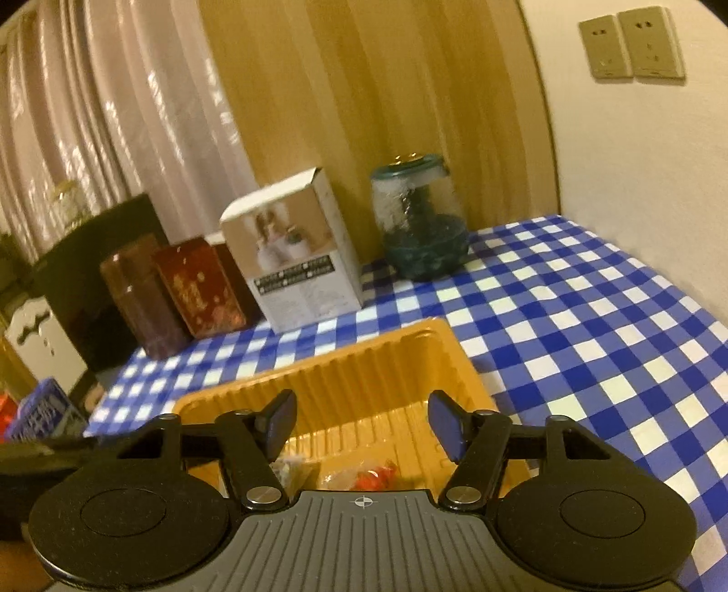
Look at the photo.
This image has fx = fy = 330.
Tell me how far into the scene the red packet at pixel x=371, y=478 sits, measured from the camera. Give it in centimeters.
Its depth is about 23.4 centimeters.
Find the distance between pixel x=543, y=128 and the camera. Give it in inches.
The depth is 18.4 inches.
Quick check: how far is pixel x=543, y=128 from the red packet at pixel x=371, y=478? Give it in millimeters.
My estimate is 589 millimeters.
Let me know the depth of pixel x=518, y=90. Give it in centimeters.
That's 43.3 centimeters.
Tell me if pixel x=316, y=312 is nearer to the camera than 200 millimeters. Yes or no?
no
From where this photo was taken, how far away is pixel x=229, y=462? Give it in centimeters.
Close to 6.8 centimeters.
